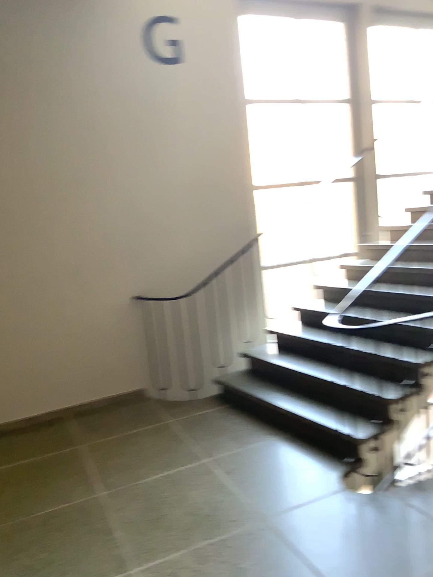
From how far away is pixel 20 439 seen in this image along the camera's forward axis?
370cm

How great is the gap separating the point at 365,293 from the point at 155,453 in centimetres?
231

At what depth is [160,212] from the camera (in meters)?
4.33

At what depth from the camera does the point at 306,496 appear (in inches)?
102

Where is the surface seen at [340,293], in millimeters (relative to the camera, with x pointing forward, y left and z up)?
(4906, -1259, -64)

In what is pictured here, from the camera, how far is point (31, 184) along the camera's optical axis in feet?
12.6

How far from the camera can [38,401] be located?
13.2 ft

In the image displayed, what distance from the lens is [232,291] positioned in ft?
15.5

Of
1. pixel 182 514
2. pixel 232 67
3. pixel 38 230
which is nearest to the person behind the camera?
pixel 182 514

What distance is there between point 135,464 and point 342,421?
1.37 meters

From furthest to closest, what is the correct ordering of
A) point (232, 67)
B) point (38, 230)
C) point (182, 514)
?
point (232, 67), point (38, 230), point (182, 514)

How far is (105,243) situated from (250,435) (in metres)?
2.01

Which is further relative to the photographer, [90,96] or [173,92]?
[173,92]

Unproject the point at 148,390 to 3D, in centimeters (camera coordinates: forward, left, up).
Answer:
(441, 63, -95)

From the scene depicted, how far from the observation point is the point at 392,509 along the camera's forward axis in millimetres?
2395

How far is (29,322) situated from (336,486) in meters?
2.65

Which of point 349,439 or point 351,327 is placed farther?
point 351,327

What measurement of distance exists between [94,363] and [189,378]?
86 centimetres

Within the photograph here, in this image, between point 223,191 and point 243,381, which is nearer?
point 243,381

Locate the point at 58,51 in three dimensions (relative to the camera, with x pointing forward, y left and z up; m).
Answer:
(3.83, 1.27, 1.88)

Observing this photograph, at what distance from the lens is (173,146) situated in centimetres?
434

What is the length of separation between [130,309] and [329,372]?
182cm

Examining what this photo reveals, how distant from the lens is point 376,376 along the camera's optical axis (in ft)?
11.2
